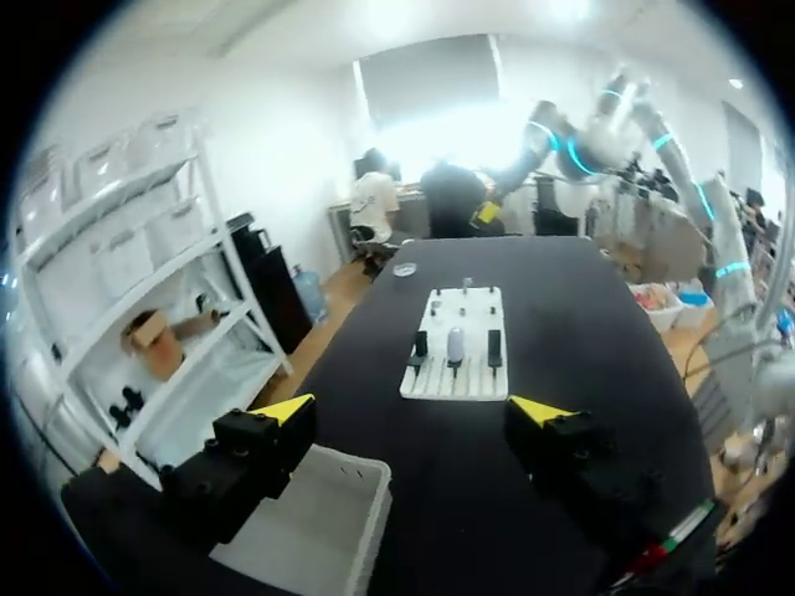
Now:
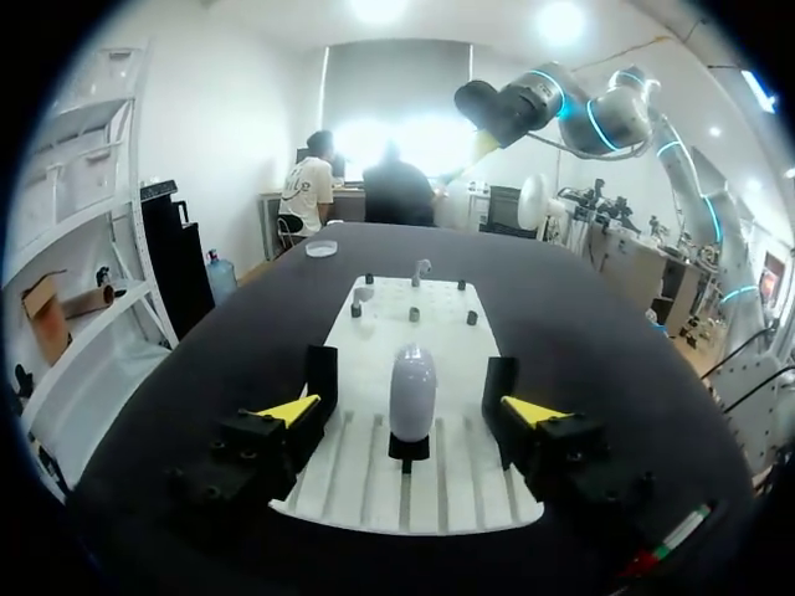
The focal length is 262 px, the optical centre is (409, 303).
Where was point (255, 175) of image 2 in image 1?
[320, 192]
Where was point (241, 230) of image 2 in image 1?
[318, 242]
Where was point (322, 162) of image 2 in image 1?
[382, 175]
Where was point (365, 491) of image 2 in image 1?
[438, 384]
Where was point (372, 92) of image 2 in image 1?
[409, 97]
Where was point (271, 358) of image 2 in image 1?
[392, 340]
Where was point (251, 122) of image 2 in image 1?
[304, 146]
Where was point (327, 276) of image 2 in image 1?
[412, 291]
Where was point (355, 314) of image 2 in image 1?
[432, 314]
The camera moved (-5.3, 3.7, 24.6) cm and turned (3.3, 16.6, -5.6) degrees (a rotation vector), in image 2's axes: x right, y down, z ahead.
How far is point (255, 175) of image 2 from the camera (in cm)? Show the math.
Match in image 1: (320, 192)
Lens distortion: too large to triangulate
Estimated depth ≈ 187.5 cm
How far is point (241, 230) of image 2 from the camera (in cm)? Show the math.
Match in image 1: (318, 242)
Lens distortion: too large to triangulate
Estimated depth ≈ 188.9 cm
